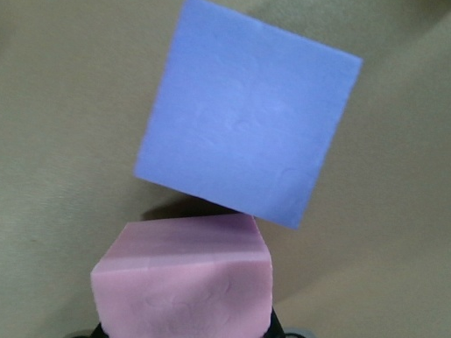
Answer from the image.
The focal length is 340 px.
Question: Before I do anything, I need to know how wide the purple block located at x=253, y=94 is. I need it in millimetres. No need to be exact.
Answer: 56 mm

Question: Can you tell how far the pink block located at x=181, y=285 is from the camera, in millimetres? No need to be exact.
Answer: 110 mm

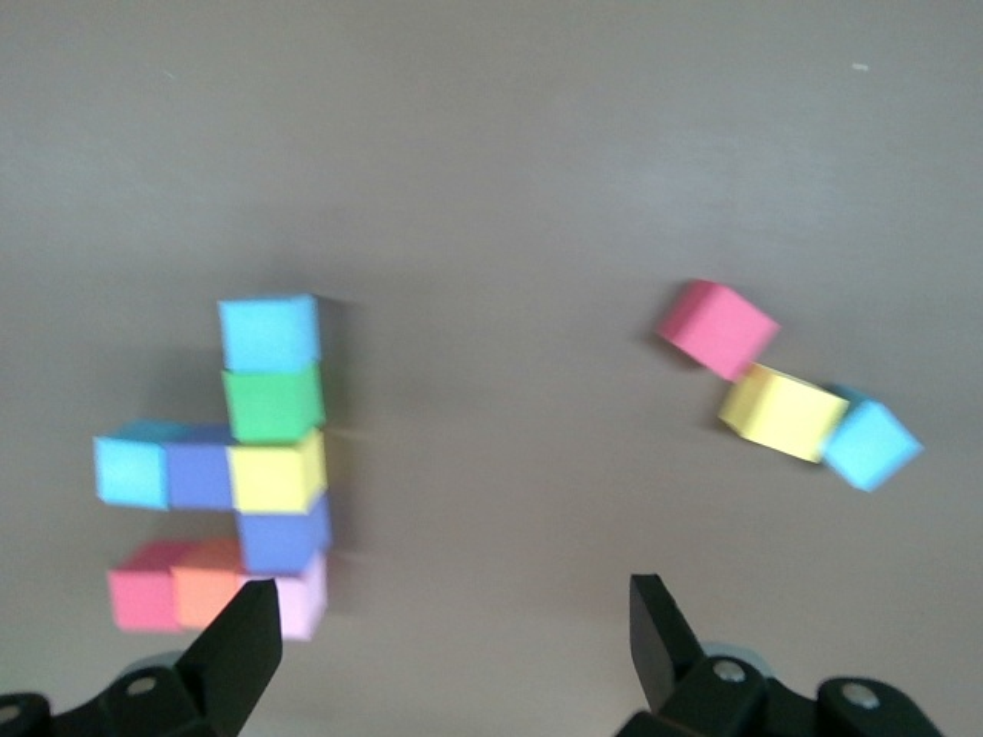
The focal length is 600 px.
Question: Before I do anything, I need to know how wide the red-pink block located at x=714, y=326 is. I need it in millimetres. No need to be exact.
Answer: 85 mm

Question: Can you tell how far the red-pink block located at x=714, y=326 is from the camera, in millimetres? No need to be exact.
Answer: 486 mm

